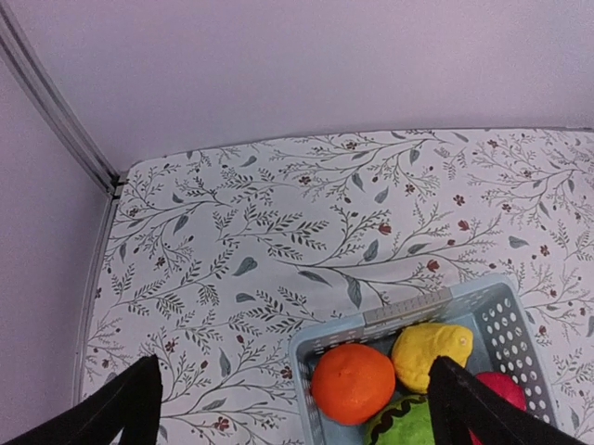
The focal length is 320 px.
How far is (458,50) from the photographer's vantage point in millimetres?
354

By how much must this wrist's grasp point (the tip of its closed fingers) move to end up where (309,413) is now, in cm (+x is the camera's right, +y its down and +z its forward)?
(1.2, 10.1, 12.3)

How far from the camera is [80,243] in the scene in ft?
1.40

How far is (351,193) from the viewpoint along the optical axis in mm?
410

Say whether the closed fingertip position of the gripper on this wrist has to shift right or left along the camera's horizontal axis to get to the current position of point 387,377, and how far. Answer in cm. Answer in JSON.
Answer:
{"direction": "right", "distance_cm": 7.8}

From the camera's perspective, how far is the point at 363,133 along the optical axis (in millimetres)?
467

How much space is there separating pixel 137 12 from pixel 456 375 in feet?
1.40

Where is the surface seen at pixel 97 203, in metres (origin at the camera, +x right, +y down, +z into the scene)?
(-0.345, -0.027, 0.485)

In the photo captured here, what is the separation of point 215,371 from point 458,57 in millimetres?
503

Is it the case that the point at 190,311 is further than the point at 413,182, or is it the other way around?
the point at 413,182

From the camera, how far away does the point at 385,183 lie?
0.41 meters

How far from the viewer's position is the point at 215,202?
0.43 metres

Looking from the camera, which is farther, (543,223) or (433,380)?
(543,223)

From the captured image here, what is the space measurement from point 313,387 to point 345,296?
118mm

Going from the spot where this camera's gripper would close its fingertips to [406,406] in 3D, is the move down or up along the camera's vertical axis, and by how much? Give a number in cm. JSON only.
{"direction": "down", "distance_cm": 10.0}

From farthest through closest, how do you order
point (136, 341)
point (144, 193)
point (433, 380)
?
1. point (144, 193)
2. point (136, 341)
3. point (433, 380)

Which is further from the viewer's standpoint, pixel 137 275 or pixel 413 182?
pixel 413 182

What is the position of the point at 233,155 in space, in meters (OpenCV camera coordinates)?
(-0.093, -0.097, 0.473)

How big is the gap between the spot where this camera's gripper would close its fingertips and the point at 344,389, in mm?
164

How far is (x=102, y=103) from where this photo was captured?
0.39m

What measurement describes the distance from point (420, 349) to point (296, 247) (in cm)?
18.9

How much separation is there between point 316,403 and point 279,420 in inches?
2.13

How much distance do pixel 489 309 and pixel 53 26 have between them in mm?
604

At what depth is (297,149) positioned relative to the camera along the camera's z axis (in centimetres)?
46.2

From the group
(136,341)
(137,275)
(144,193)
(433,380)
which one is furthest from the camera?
(144,193)

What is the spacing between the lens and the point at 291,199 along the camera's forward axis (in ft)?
1.36

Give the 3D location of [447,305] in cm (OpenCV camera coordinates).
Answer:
(13.9, 7.9, 25.6)
